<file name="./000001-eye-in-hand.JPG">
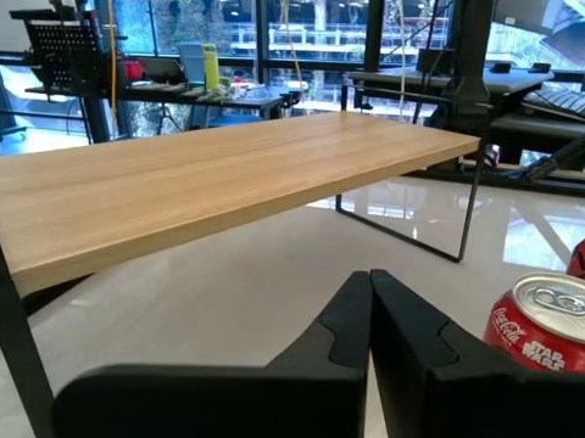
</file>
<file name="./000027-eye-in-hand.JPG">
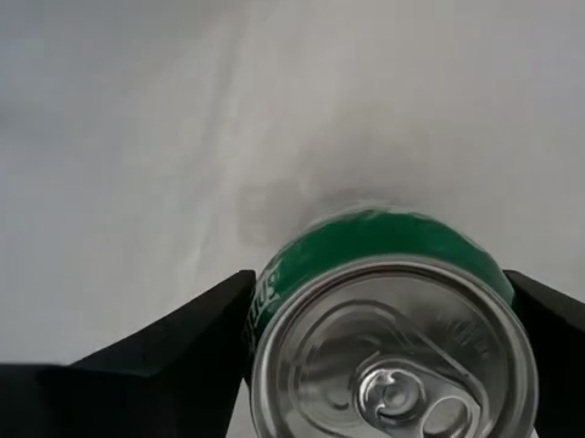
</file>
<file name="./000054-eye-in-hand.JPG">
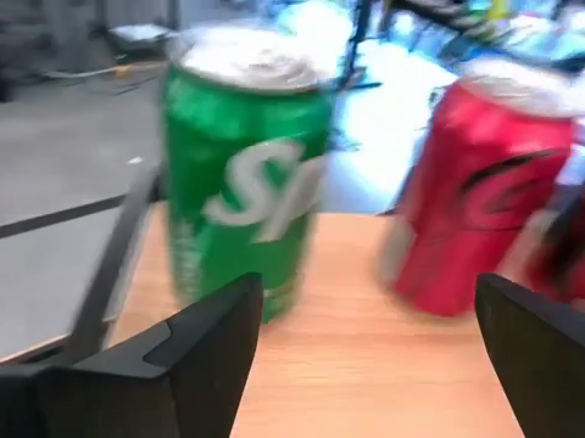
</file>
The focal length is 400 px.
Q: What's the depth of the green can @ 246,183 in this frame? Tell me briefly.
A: Maybe 13.0 cm.
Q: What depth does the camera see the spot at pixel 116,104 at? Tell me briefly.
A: Depth: 234.7 cm.
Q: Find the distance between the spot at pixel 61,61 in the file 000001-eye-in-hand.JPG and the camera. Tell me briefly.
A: Looks like 219.8 cm.
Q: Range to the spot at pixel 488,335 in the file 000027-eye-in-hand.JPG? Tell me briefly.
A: That's 7.8 cm.
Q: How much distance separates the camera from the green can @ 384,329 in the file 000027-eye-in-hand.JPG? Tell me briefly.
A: 7.9 cm, roughly.
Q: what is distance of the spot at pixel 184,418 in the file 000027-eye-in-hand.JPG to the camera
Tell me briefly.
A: The camera is 7.2 cm from the spot at pixel 184,418 in the file 000027-eye-in-hand.JPG.
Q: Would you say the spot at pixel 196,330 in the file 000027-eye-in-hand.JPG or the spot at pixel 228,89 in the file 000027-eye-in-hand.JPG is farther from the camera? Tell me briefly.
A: The spot at pixel 228,89 in the file 000027-eye-in-hand.JPG, it's more distant.
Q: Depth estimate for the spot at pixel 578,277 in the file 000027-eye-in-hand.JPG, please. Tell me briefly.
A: I'd estimate 20.0 cm.
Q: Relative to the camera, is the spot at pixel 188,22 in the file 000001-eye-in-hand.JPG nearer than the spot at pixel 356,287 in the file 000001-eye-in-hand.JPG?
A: No.
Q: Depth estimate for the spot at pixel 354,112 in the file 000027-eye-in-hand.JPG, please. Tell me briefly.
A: Maybe 19.7 cm.
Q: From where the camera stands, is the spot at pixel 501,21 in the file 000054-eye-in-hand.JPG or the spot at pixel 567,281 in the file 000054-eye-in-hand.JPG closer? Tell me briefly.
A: The spot at pixel 567,281 in the file 000054-eye-in-hand.JPG sits closer.
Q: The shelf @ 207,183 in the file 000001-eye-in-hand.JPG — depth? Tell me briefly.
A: Its depth is about 26.4 cm.
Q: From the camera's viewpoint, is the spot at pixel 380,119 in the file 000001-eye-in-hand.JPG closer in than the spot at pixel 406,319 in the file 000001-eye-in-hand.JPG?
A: No.
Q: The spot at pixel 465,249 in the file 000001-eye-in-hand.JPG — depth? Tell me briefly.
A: About 48.7 cm.
